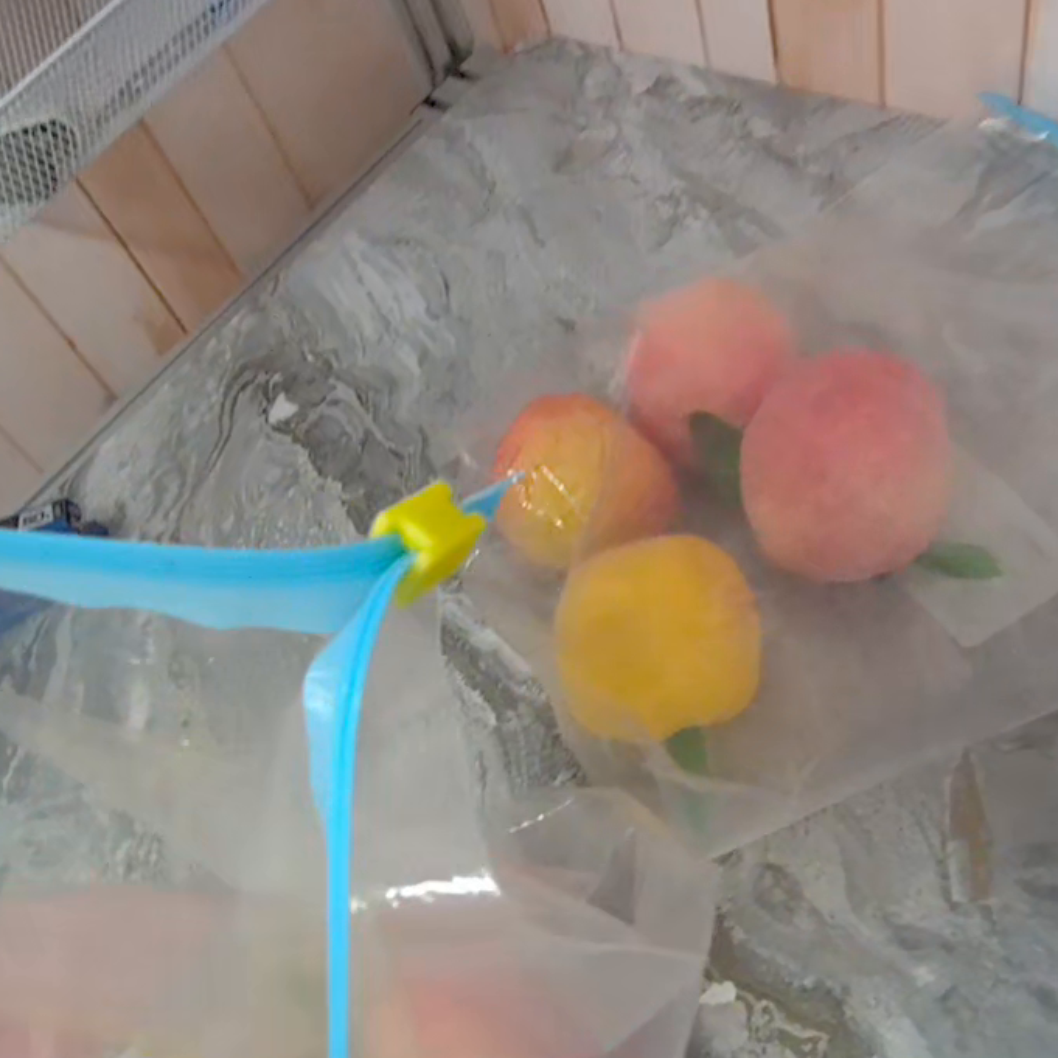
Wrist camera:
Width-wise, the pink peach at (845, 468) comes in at 73 millimetres.
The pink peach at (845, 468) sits 365 millimetres from the camera.
